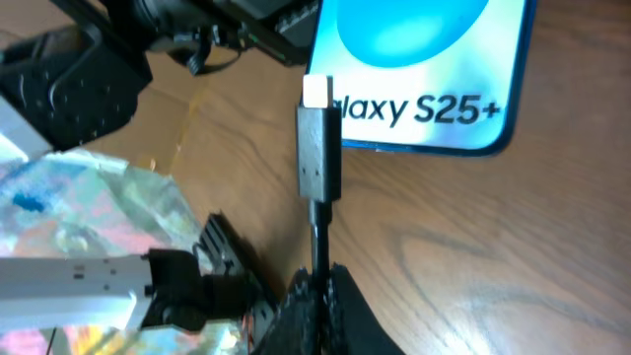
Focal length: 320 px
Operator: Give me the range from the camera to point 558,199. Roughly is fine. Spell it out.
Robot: Twenty-four centimetres
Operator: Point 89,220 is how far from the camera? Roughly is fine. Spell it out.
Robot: Eighty-four centimetres
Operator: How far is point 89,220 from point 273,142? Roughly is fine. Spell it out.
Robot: Sixty-three centimetres
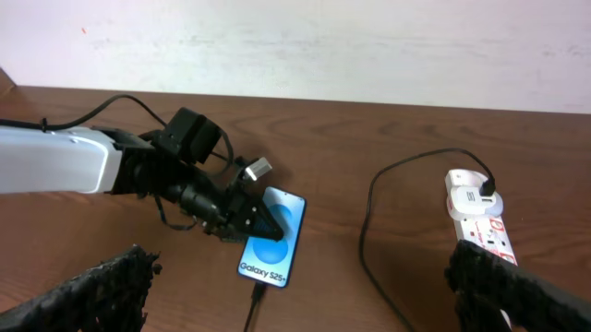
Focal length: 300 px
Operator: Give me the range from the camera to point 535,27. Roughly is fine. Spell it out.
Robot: Fifty-two centimetres
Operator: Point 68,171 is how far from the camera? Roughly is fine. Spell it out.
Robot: Twenty-seven centimetres
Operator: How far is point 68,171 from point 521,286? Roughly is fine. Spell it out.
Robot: Thirty-three centimetres
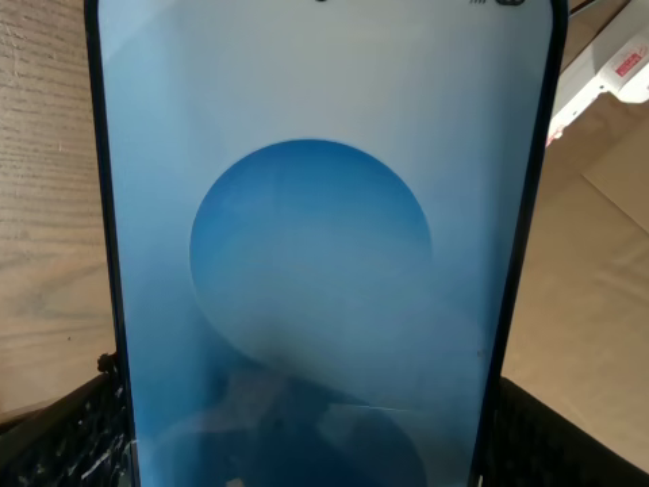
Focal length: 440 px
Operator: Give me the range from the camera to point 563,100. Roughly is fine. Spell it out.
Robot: Thirty-nine centimetres
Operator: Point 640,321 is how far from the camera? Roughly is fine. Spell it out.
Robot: Seventy-two centimetres
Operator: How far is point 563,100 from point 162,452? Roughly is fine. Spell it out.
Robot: Forty-two centimetres
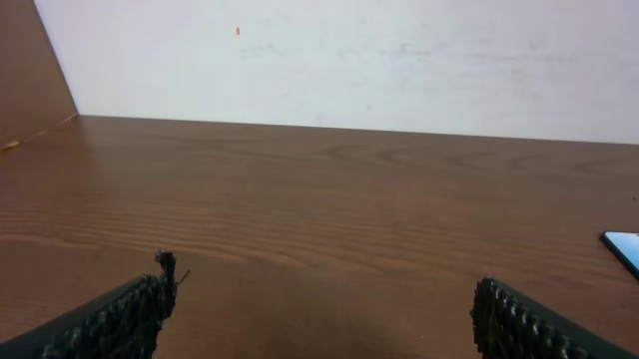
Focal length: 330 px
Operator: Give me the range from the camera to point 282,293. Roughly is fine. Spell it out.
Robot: Thirty centimetres
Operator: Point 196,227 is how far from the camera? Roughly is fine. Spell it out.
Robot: Thirty-seven centimetres
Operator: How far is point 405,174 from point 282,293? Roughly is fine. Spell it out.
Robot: Twenty-seven centimetres
